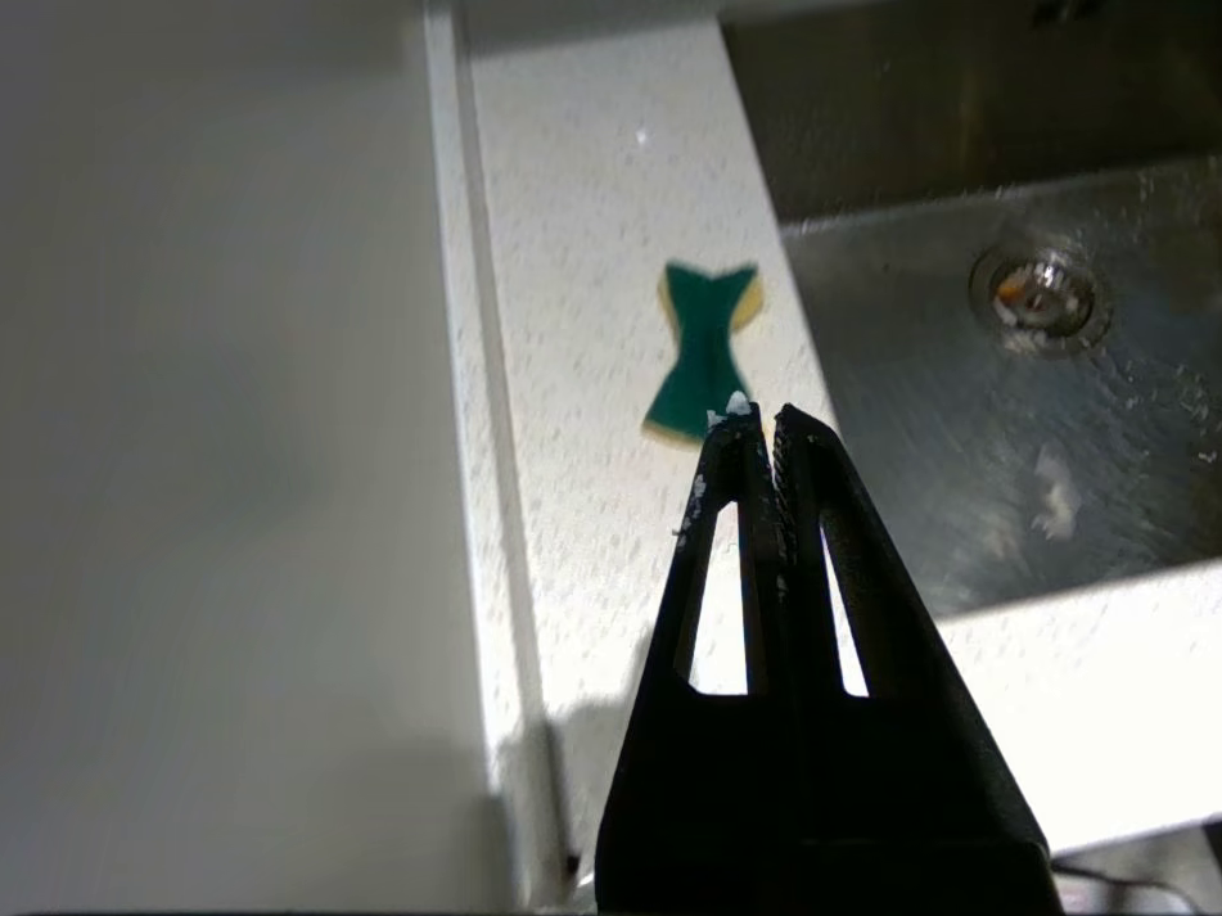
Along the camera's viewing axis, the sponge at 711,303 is 40.8 cm out.
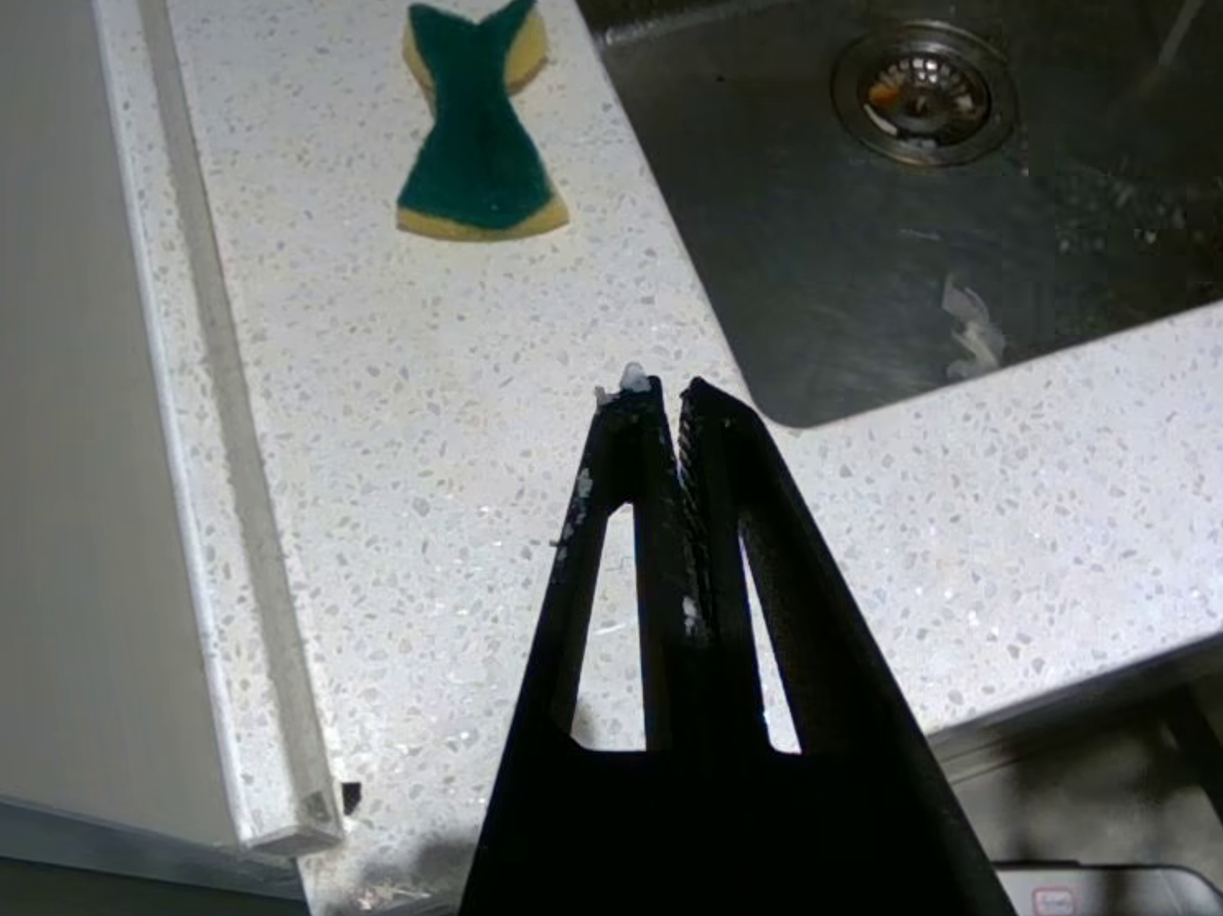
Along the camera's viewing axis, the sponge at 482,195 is 36.1 cm out.
